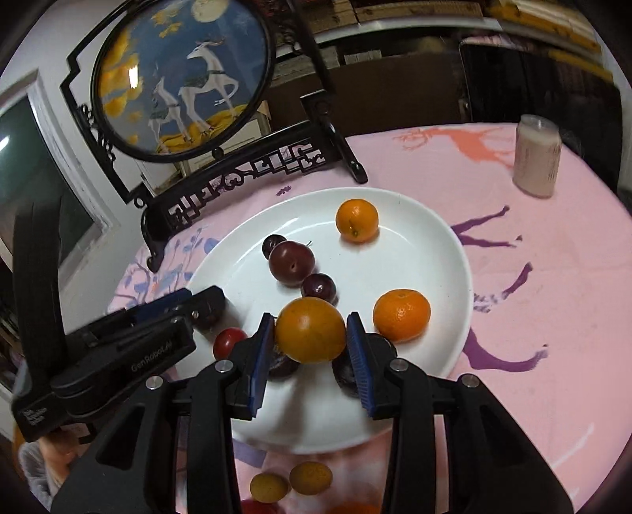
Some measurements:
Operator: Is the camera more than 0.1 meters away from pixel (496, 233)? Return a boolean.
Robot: True
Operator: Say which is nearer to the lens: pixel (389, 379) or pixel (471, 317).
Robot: Pixel (389, 379)
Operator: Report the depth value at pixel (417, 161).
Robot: Roughly 0.320 meters
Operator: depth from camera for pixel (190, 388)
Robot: Roughly 0.068 meters
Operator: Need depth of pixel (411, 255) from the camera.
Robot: Roughly 0.201 meters
